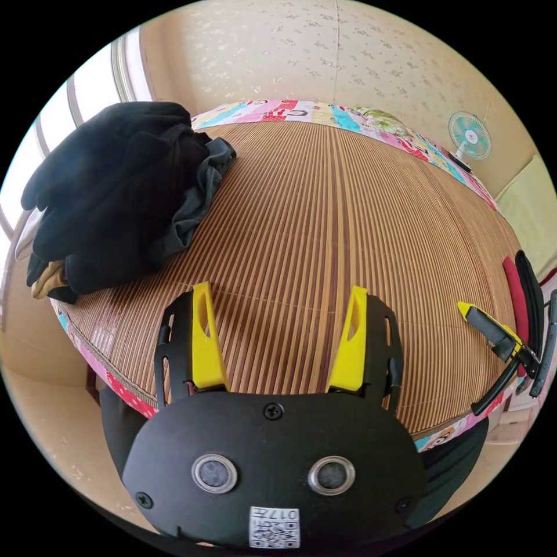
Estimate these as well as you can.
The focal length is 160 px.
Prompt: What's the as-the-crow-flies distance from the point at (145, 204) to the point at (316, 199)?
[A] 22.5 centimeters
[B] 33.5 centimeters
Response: [A]

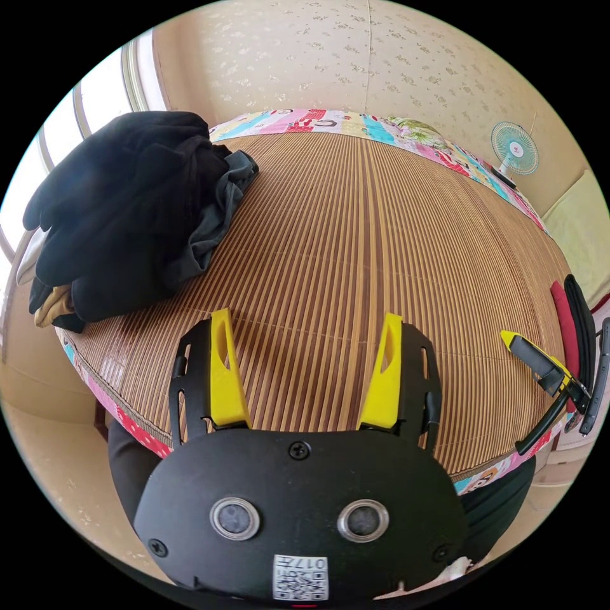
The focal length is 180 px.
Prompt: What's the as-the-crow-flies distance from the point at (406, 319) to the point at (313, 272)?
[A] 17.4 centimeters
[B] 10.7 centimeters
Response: [B]

